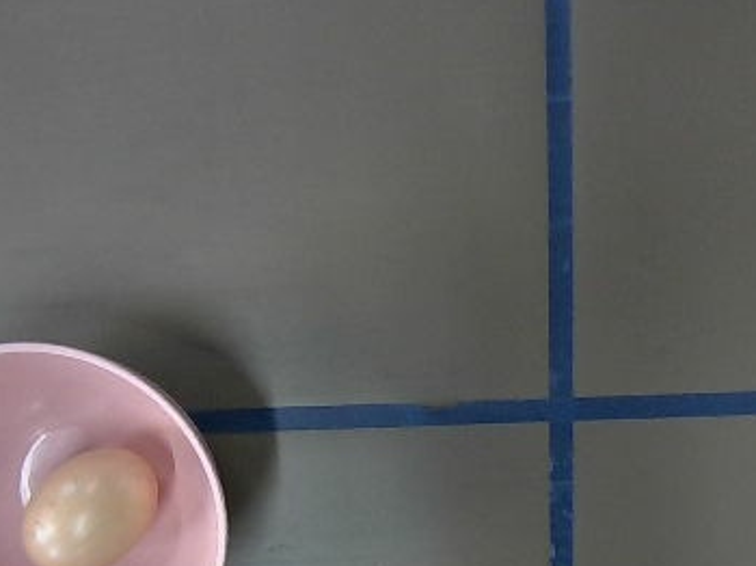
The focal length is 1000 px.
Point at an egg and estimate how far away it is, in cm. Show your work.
Position in the image: (91, 510)
Endpoints: (36, 565), (143, 459)
Size in the image = √((143 - 36)² + (565 - 459)²) = 151 px
Actual size ≈ 6.0 cm
Depth = focal length · actual size / size in the image = 1000 · 6.0 / 151 = 39.7 cm
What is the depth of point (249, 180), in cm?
38.9
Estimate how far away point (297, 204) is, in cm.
39.1
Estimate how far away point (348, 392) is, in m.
0.41
